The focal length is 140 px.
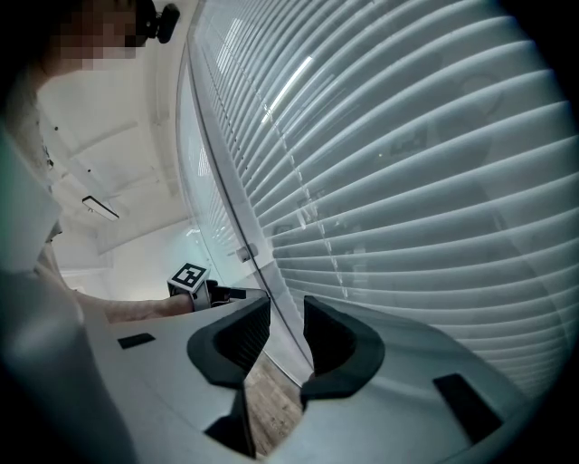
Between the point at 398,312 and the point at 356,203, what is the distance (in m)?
0.133

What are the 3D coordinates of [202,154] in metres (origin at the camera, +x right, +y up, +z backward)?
(-0.312, 0.271, -0.409)

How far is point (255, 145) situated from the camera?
205 millimetres

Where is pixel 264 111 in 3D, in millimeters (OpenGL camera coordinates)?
(-35, 172, -162)

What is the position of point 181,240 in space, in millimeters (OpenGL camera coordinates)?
(-1838, -187, -1990)

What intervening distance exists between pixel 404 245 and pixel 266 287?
26.1 cm

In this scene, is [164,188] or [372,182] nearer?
[372,182]

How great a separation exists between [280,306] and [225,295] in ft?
0.397

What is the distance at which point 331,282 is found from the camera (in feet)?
0.602

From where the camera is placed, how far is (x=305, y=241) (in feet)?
0.646

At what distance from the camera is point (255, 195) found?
25.5 centimetres

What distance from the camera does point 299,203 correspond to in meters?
0.180

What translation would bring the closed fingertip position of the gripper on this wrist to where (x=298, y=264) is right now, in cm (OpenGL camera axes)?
(2.4, -0.5, -11.9)

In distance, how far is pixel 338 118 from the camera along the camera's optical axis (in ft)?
0.335

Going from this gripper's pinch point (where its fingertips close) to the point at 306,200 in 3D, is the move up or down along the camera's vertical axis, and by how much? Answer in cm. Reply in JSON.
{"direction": "up", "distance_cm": 9.0}

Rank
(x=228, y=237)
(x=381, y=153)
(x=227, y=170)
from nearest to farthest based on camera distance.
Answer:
(x=381, y=153), (x=227, y=170), (x=228, y=237)

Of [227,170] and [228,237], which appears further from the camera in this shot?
[228,237]

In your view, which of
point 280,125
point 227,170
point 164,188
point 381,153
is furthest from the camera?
point 164,188

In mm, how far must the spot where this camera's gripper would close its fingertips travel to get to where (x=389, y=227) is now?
112

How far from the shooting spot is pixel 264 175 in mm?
215

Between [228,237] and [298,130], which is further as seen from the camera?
[228,237]

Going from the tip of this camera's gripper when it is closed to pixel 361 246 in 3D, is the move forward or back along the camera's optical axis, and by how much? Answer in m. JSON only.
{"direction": "forward", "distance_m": 0.027}

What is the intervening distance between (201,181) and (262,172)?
1.664 ft

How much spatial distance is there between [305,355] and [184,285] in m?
0.341

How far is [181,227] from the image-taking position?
201.0 centimetres

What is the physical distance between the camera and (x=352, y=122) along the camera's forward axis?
0.096 meters

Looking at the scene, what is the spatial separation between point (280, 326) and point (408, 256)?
1.110ft
